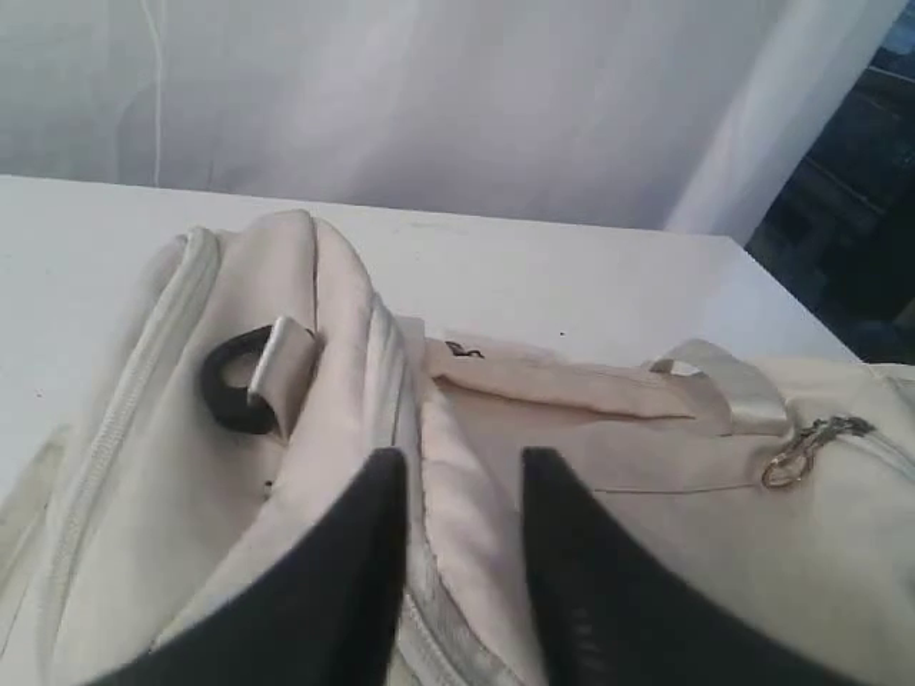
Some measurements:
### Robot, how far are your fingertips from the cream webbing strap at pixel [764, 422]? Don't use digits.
Fifteen inches.

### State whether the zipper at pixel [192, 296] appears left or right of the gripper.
Left.

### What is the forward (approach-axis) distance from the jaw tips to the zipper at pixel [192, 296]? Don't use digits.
Six inches.

